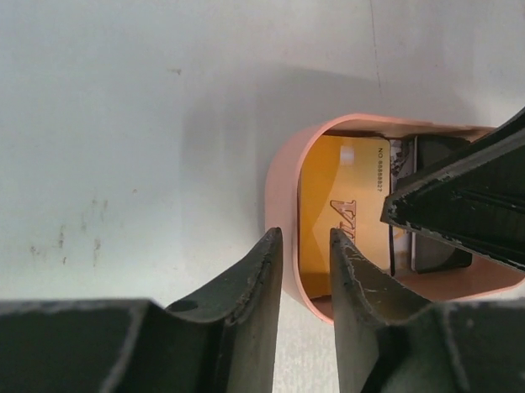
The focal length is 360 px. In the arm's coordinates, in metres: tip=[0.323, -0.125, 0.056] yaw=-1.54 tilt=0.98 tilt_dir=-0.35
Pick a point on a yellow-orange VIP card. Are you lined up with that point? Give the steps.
Yellow-orange VIP card: at (345, 178)
Where the gripper would land if lowered vertically: (260, 226)
Offset right in the image: about 0.043 m
Offset up in the image: about 0.026 m
Image right, in the arm's axes = (cos(yaw), sin(yaw)) = (cos(-1.54), sin(-1.54)) = (0.031, -1.000)
Image up, in the arm's axes = (-sin(yaw), cos(yaw)) = (1.000, 0.031)
Move = offset right * image right + offset up * image up = 0.043 * (0.031, -1.000) + 0.026 * (1.000, 0.031) = (0.027, -0.042) m
New position = tip + move = (0.323, -0.125) + (0.027, -0.042) = (0.350, -0.167) m
Distance to move = sqrt(0.027^2 + (-0.042)^2) = 0.050 m
Lined up (within 0.02 m)? 0.050 >= 0.02, so no
